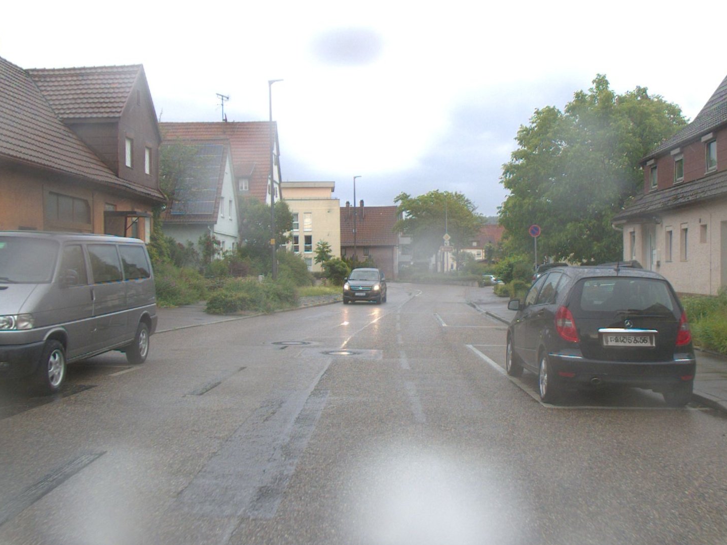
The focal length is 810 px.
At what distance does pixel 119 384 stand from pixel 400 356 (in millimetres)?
5517

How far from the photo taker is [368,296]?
38326 mm

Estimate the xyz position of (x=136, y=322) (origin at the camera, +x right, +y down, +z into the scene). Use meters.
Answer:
(-3.46, 0.73, 12.55)

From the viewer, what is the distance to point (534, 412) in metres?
9.19

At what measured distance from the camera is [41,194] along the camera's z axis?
22935 millimetres

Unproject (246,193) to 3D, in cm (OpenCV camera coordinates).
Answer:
(-893, -575, 6266)

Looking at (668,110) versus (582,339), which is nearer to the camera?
(582,339)

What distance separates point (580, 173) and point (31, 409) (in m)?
30.4

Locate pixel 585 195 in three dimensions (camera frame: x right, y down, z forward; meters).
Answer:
(9.66, -3.21, 35.16)

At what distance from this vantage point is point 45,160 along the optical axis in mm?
22760

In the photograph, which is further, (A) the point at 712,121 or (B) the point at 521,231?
(B) the point at 521,231

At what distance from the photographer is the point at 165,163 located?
1437 inches

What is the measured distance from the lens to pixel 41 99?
3011 cm

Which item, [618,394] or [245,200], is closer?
[618,394]

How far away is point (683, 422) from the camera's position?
853 centimetres

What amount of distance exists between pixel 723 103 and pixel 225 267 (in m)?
25.8

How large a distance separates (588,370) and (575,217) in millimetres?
27658

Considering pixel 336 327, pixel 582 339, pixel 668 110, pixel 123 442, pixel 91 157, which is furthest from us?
pixel 668 110

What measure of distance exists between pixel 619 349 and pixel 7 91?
23120mm

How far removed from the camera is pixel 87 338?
1061 centimetres

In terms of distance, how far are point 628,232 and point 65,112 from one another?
21515 mm

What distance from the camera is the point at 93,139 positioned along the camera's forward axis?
29.5 metres

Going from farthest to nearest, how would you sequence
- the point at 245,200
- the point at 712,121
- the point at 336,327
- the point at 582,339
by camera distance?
the point at 245,200
the point at 712,121
the point at 336,327
the point at 582,339
